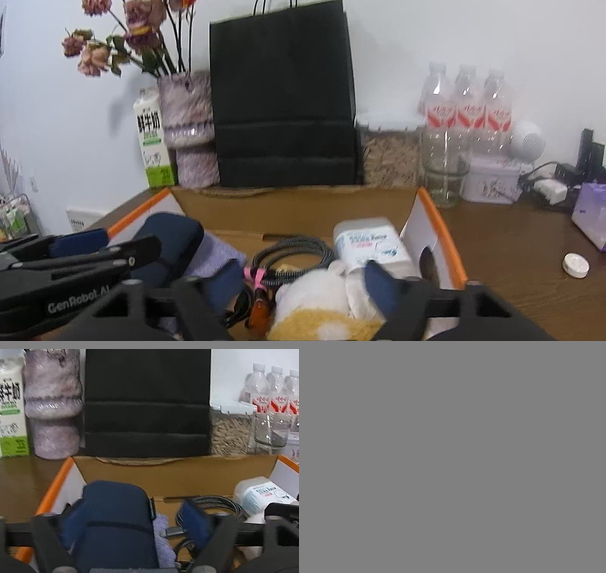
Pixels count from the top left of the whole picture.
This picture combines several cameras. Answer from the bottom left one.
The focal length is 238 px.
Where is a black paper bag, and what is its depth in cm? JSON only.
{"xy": [148, 381], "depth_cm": 45.7}
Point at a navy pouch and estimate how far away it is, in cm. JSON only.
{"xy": [116, 518], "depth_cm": 20.1}
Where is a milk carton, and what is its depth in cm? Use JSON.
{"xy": [10, 410], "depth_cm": 48.7}
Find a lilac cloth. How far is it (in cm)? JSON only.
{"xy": [163, 542], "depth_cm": 23.0}
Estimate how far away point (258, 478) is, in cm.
31.1
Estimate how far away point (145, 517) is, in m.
0.214
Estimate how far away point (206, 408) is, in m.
0.462
